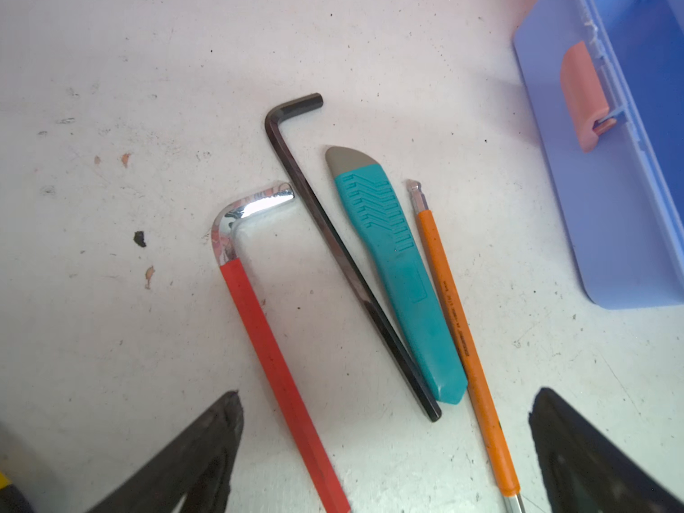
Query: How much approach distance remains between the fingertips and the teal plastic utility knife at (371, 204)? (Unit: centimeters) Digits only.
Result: 11.1
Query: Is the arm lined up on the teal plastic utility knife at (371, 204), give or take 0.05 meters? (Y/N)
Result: Y
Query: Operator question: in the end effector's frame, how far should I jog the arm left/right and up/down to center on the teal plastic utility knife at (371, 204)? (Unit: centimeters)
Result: 0.6 to the left, 2.3 up
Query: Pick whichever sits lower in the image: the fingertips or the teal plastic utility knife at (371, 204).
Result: the fingertips
